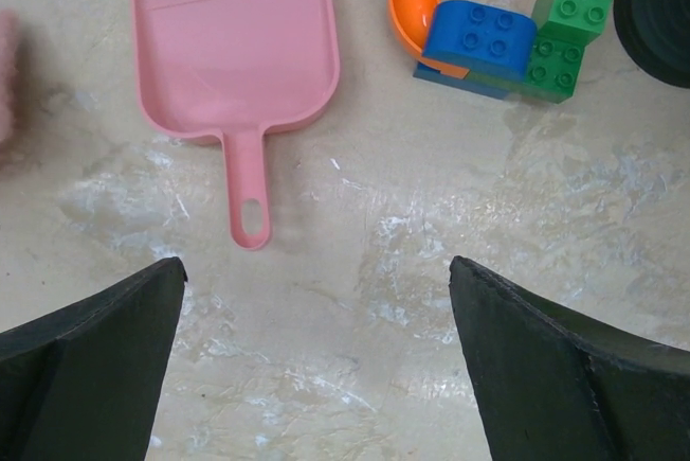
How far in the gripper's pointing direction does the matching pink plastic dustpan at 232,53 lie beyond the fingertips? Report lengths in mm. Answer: 230 mm.
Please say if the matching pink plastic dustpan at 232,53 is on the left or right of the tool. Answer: Left.
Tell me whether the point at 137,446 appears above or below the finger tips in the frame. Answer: Below.
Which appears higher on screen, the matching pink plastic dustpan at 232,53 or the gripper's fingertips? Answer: The matching pink plastic dustpan at 232,53.
